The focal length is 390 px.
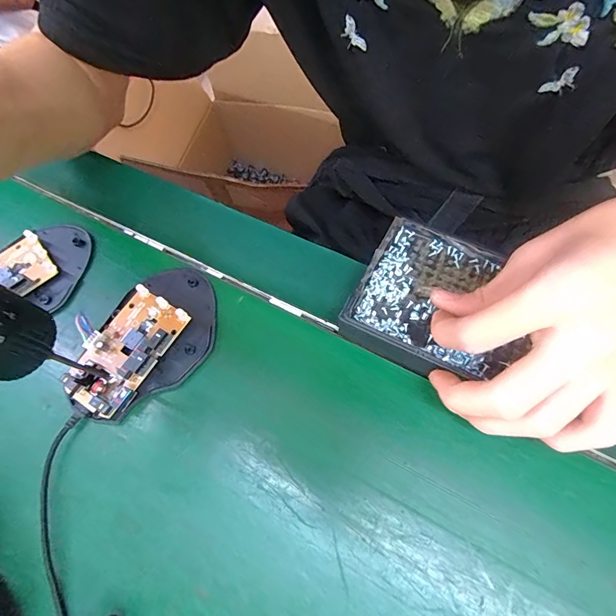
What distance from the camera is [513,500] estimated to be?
0.208 metres

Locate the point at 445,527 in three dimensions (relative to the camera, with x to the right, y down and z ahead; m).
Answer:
(0.072, 0.115, 0.204)

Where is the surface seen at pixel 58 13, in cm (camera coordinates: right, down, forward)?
(-17.2, -20.3, 26.9)

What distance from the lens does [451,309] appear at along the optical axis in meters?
0.219

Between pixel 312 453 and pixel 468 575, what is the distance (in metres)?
0.097

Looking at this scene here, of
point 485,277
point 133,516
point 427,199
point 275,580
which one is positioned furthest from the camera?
point 427,199

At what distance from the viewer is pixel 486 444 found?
0.219 m

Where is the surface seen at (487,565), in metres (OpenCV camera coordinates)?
(0.090, 0.129, 0.196)

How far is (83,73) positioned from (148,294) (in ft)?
0.576

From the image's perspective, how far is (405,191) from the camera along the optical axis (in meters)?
0.373

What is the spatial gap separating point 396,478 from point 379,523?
0.024 metres

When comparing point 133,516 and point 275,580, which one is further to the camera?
point 133,516

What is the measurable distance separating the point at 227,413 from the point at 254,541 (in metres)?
0.070

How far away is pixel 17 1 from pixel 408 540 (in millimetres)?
886

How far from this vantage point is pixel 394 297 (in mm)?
248

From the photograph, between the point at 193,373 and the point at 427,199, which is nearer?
the point at 193,373

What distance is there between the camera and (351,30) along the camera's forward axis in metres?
0.260

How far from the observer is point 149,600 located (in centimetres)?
20.2

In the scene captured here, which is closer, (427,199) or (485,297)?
(485,297)

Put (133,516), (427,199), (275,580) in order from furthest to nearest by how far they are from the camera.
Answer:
(427,199), (133,516), (275,580)

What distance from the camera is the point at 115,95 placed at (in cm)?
33.5

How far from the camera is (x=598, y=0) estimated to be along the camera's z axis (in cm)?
19.4

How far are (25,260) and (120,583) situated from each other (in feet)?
0.732
